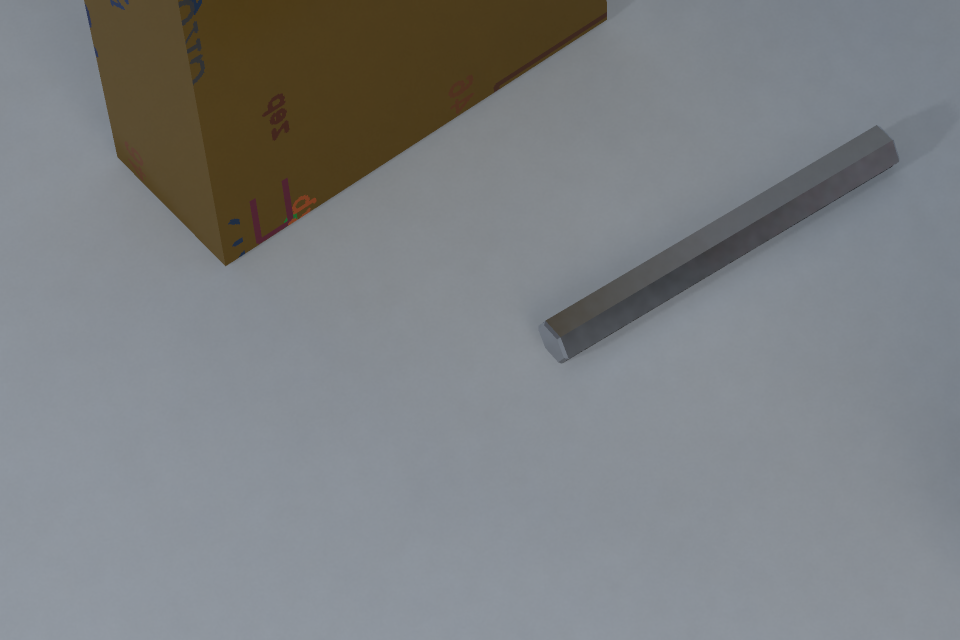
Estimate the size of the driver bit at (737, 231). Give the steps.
Physical span ~ 8.0 cm
Edge pixels: (545, 347), (893, 139)
Span in the image = sqrt((893 - 545)**2 + (347 - 139)**2) = 405 px
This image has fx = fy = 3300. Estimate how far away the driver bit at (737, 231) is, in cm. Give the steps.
Distance = focal length * physical span / span in the image = 3300 * 8.0 / 405 = 65.2 cm
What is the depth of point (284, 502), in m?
0.60
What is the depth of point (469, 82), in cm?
64.6
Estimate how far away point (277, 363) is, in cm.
61.7
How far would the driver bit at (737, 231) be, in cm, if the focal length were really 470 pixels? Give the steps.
Distance = focal length * physical span / span in the image = 470 * 8.0 / 405 = 9.3 cm
